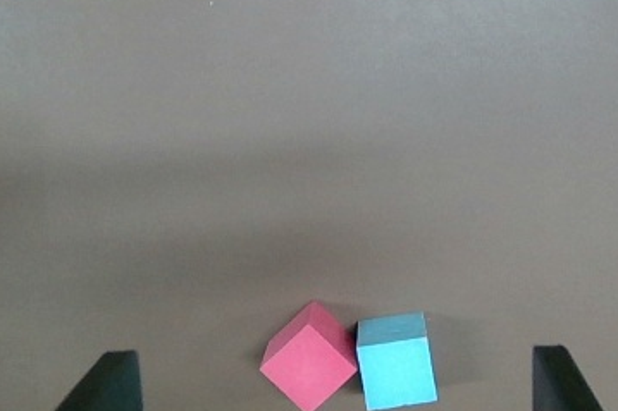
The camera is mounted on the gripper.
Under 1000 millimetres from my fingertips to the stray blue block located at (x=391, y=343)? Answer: yes
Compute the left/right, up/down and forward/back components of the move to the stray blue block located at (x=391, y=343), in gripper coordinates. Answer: right 22 millimetres, then down 182 millimetres, then forward 386 millimetres
